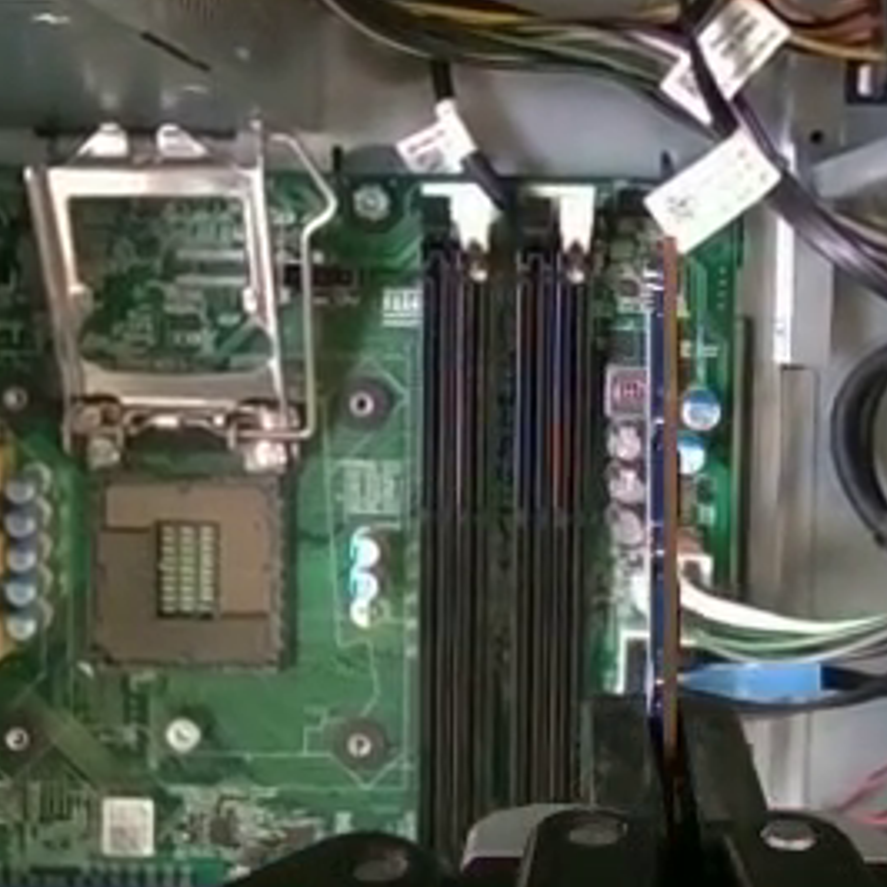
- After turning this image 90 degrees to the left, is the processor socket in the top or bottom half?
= bottom
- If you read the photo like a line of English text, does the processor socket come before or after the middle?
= before
